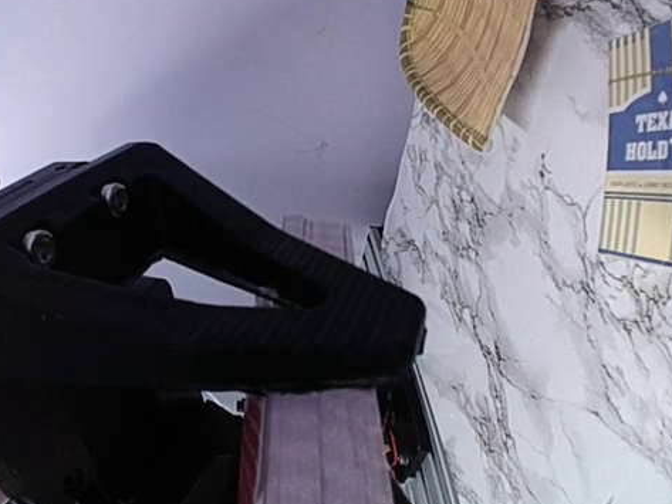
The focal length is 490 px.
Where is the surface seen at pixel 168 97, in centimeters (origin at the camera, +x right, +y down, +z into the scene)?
(-18.7, -17.4, 50.8)

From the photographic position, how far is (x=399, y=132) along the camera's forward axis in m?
0.561

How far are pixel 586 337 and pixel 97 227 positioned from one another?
0.213 m

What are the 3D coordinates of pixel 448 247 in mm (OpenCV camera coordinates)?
(91, -3, 390)

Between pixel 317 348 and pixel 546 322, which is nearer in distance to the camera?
pixel 317 348

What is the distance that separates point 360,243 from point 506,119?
1.206 feet

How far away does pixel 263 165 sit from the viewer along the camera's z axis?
0.574 m

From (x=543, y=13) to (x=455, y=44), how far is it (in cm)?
11.6

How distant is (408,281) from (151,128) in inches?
13.28

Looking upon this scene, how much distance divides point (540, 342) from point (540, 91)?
14.4cm

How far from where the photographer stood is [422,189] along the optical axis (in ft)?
1.495

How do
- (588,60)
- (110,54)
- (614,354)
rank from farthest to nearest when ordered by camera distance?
(110,54), (588,60), (614,354)

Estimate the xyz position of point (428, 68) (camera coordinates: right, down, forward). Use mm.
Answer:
(78, -149, 380)

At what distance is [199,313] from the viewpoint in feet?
0.256

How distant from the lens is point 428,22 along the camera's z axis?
394mm

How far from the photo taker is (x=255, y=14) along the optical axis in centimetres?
46.4

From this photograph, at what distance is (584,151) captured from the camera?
0.223 meters

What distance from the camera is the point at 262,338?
0.077 m

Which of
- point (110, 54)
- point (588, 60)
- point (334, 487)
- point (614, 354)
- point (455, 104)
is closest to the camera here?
point (334, 487)

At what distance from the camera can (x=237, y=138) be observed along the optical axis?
54.9 cm

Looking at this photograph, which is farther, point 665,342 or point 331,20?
point 331,20

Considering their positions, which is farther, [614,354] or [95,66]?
[95,66]

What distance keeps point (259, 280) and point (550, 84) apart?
232mm
